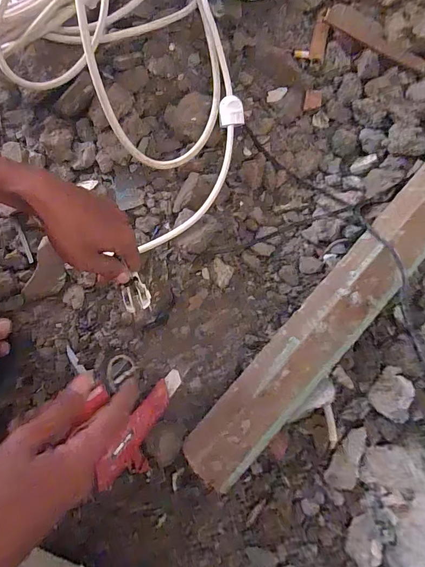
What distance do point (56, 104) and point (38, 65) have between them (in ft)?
0.237

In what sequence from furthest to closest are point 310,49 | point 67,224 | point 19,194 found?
point 310,49 > point 67,224 > point 19,194

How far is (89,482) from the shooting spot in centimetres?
30.3

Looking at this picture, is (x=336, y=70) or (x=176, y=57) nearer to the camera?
(x=176, y=57)

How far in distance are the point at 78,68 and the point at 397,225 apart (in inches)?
18.08

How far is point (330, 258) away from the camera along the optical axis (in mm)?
521

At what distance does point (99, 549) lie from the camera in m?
0.493

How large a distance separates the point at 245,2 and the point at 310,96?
0.598 feet

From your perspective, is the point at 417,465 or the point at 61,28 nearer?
the point at 61,28

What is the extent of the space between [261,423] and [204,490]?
0.385ft

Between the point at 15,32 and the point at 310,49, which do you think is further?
the point at 310,49

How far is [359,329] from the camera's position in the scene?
0.484 meters

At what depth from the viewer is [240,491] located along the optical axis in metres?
0.519

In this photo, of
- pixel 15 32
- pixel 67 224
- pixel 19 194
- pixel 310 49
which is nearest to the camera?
pixel 19 194

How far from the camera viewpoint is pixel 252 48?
1.653 feet

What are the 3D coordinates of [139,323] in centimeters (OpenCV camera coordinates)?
(-10.4, 4.8, 48.8)

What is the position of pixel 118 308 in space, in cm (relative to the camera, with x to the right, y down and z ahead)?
(-13.4, 2.8, 48.3)

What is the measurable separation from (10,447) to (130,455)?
0.703 feet

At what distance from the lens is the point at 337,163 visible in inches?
21.74

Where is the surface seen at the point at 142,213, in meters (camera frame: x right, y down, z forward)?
(-0.105, -0.106, 0.491)

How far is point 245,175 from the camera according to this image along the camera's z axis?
20.30 inches

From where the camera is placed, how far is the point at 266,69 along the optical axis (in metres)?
0.517

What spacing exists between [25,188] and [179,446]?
367 millimetres
